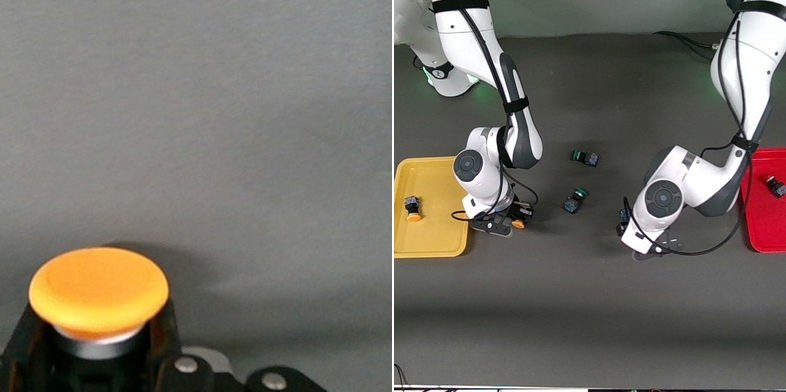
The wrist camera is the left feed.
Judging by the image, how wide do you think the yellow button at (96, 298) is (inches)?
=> 1.5
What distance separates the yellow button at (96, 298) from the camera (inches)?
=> 5.2
